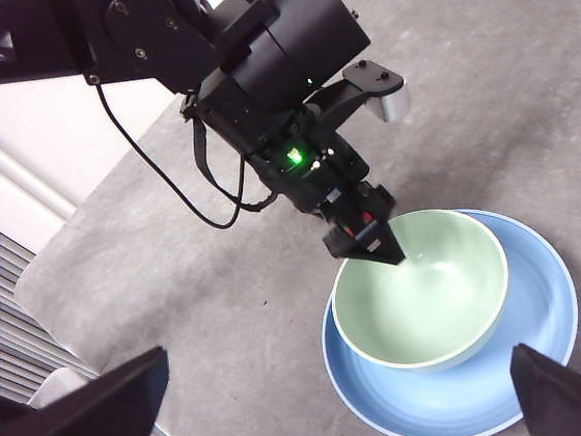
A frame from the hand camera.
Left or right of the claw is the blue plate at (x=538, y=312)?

I'd say right.

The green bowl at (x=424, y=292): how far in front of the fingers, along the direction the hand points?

Looks like 10.0 in.

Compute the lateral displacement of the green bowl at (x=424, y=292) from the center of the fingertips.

Something like 2.9 in right.

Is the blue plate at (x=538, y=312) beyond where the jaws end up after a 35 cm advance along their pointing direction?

No.

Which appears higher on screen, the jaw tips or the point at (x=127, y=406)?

In the shot, the jaw tips appear higher than the point at (x=127, y=406).

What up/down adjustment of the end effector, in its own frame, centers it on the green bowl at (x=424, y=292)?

Shift 4.2 in down.

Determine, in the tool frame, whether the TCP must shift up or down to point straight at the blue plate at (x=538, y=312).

It's down in the gripper's frame.

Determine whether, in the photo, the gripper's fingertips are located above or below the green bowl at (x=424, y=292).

The gripper's fingertips appear below the green bowl at (x=424, y=292) in the photo.

